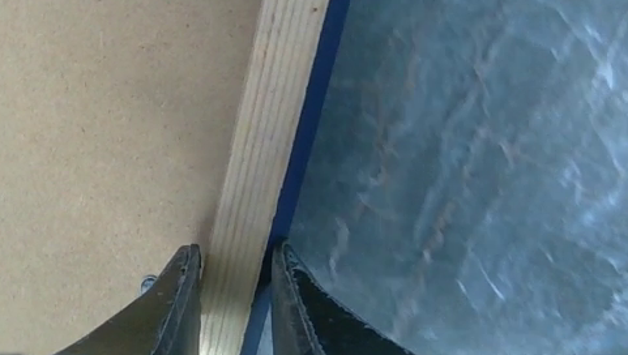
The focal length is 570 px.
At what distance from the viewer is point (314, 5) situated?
0.131 metres

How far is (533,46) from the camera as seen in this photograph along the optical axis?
130 mm

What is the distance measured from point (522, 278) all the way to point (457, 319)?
0.019 m

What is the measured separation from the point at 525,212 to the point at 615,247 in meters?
0.020

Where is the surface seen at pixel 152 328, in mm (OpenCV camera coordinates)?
(-26, 24, 86)

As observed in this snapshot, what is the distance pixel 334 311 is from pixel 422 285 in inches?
2.15

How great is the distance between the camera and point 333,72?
144 millimetres

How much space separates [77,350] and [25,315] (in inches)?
4.92

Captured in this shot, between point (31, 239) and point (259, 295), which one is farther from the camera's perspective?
point (31, 239)

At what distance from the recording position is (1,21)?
0.162 metres

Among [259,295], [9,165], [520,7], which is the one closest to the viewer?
[520,7]

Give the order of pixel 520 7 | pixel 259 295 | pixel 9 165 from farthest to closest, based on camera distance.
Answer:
pixel 9 165 > pixel 259 295 > pixel 520 7

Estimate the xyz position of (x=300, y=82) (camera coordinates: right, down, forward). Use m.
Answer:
(-0.003, -0.022, 0.135)

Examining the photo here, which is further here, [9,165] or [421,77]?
[9,165]

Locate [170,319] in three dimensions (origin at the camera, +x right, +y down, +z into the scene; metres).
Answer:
(-0.024, 0.024, 0.091)

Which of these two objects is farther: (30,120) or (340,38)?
(30,120)

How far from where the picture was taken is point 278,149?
140 mm

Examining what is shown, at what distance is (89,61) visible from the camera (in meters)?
0.158

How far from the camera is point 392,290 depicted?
0.491 ft

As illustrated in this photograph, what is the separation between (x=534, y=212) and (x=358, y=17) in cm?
6.1

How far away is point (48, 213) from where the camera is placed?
170 millimetres

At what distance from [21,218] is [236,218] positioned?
0.081 metres

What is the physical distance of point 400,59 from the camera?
0.139 m
